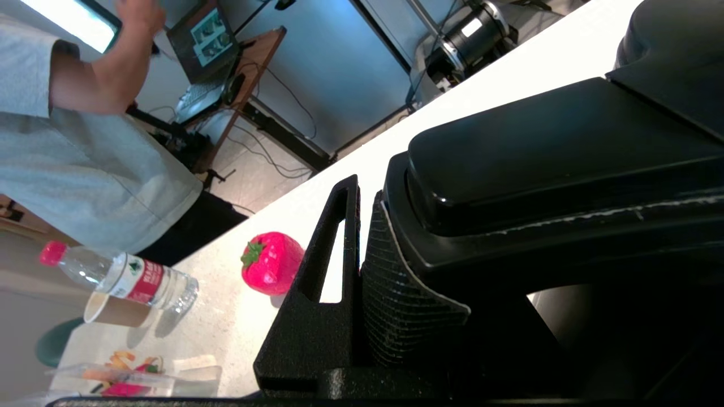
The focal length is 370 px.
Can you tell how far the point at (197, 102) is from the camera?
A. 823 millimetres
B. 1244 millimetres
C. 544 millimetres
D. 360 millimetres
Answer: B
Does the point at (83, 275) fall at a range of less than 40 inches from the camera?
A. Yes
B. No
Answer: A
